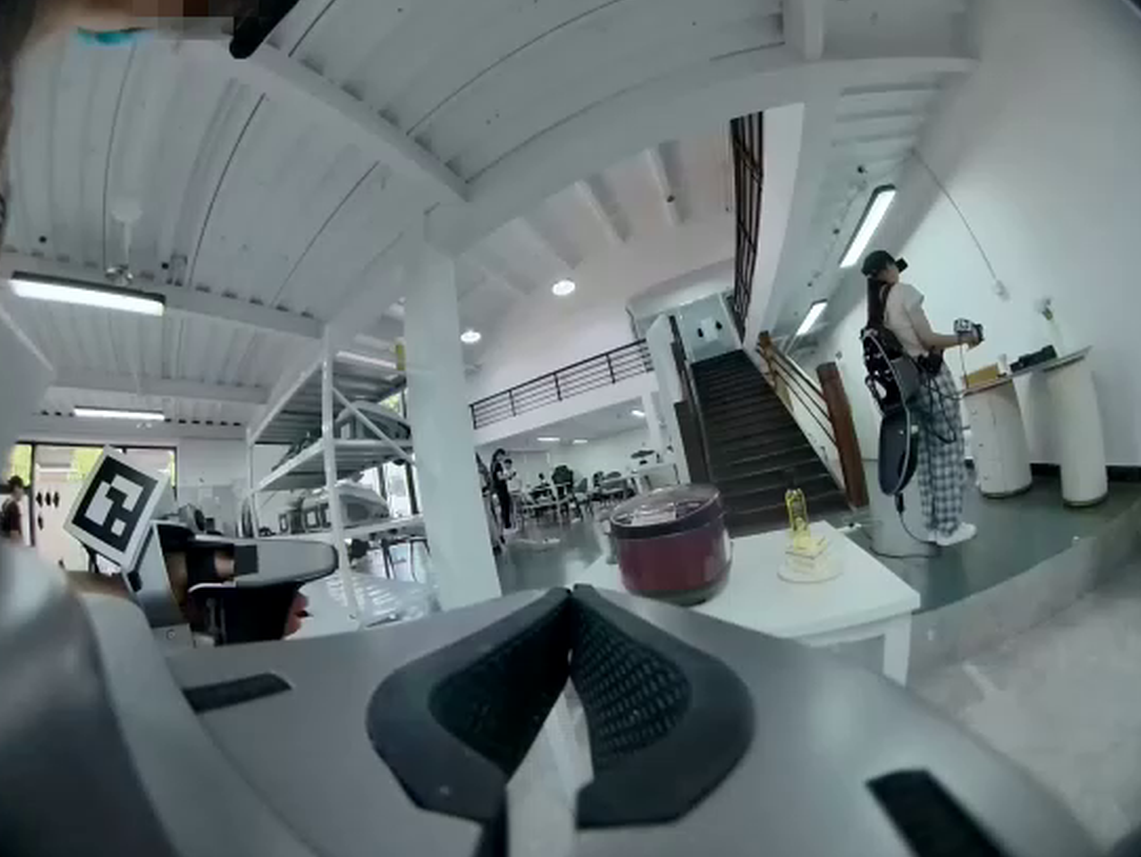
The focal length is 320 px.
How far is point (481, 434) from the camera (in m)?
8.485
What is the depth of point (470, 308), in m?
7.814
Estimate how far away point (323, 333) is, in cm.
245.9
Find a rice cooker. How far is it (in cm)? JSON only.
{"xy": [670, 544], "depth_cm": 58.4}
